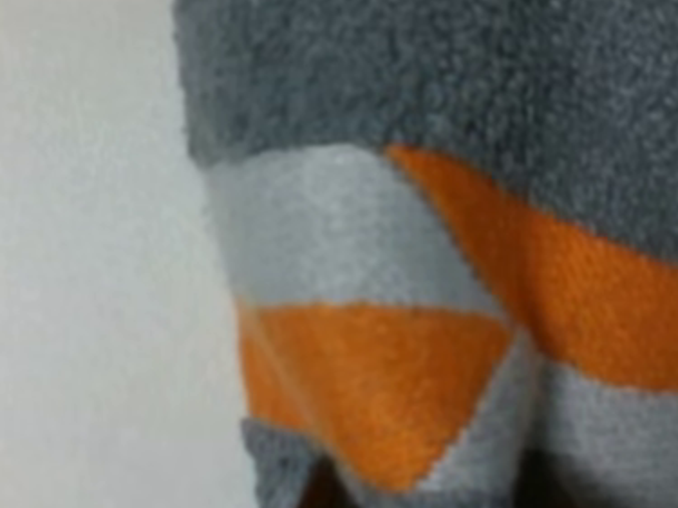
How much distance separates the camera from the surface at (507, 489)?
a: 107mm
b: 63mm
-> a
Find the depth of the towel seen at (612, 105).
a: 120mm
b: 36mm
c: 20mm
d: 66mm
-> a
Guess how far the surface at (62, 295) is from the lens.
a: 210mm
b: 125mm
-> b
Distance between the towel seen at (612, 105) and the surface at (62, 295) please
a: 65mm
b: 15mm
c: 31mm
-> a
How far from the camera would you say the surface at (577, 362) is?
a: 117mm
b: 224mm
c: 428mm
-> a
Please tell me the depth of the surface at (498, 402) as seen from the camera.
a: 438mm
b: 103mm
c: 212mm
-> b
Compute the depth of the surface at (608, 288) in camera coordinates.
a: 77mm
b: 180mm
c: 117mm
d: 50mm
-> c
